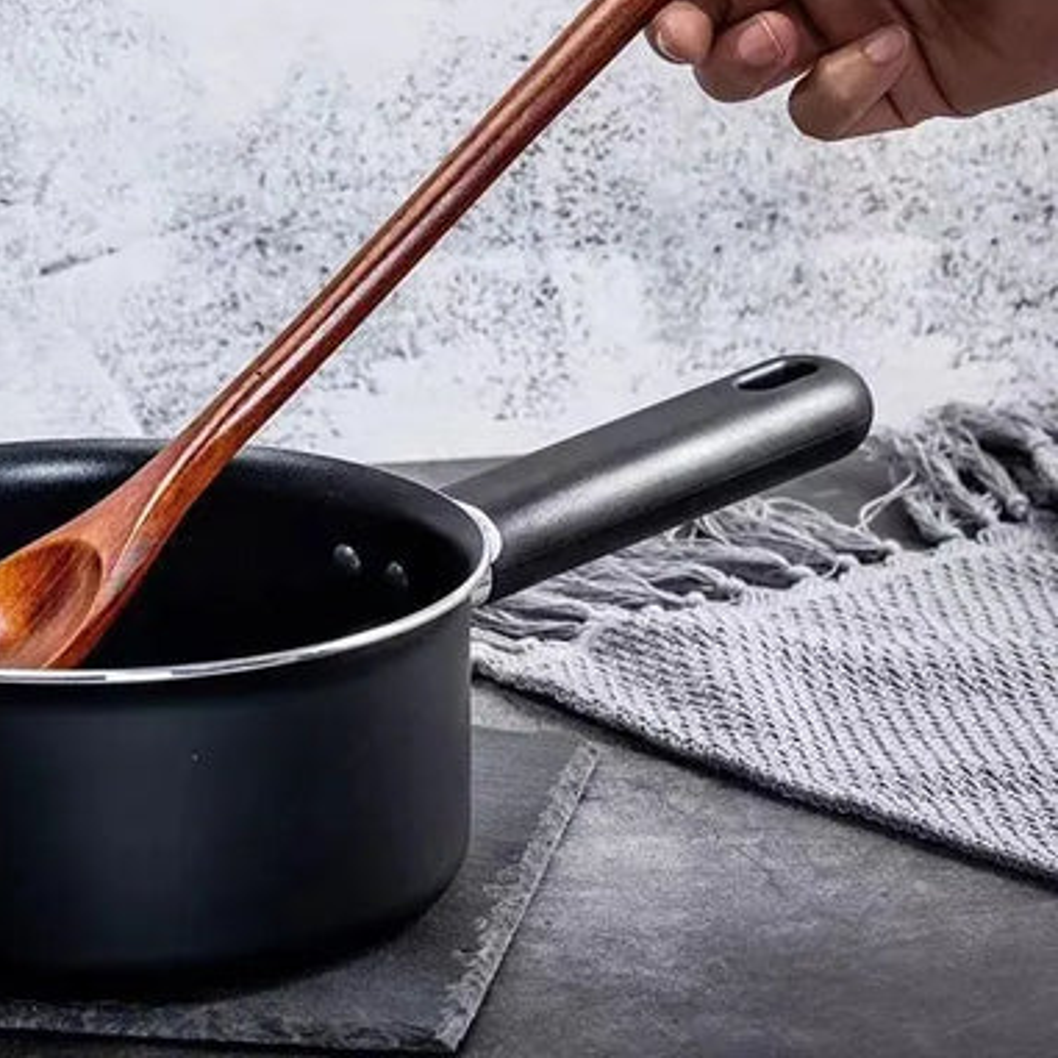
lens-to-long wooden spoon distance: 96.2 centimeters
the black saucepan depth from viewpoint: 86.4 centimeters
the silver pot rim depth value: 85.3 centimeters
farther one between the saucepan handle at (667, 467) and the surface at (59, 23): the surface at (59, 23)
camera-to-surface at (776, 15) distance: 118.0 centimeters
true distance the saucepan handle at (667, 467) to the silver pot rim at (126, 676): 25.7 centimeters
